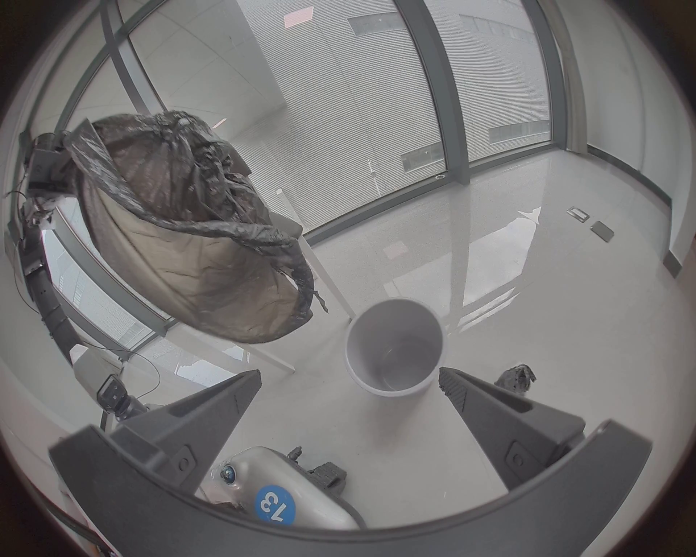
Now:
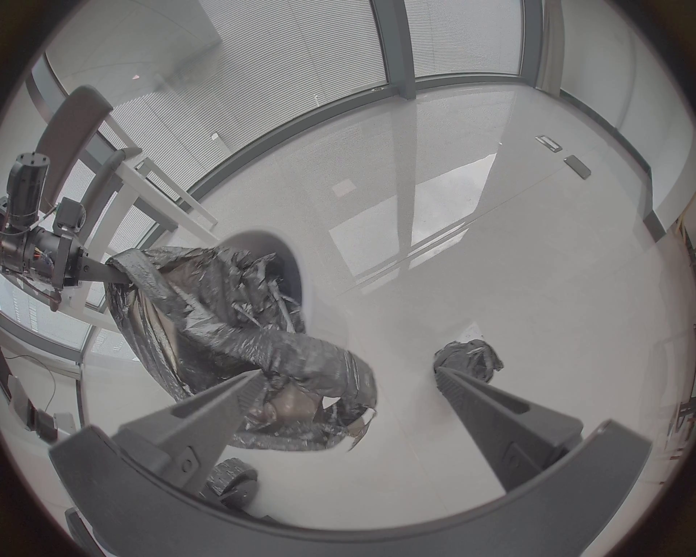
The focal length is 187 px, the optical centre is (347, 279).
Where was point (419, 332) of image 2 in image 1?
[483, 368]
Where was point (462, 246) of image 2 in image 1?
[511, 311]
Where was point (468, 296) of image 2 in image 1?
[515, 344]
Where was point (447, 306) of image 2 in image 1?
[501, 351]
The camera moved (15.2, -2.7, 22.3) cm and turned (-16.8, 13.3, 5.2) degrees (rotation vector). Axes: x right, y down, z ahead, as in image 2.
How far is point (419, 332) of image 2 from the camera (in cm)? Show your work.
In image 1: (483, 368)
Lens distortion: too large to triangulate
Estimated depth ~ 35.1 cm
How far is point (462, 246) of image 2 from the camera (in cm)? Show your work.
In image 1: (511, 311)
Lens distortion: too large to triangulate
Estimated depth ~ 39.3 cm
